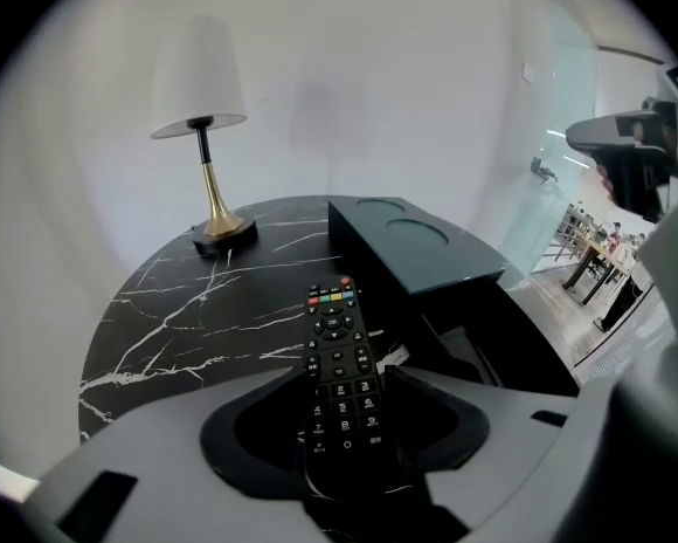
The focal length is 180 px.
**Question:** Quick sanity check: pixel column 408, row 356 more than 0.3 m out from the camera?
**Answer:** no

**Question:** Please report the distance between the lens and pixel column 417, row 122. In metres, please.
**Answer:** about 0.457 m

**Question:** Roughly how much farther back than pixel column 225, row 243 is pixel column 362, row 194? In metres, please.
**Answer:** about 0.300 m

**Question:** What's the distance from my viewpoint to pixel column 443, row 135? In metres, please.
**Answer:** about 0.488 m

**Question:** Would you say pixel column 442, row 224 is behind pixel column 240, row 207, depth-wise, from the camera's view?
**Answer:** no

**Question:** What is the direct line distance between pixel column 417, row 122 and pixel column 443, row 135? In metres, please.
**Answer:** about 0.117 m

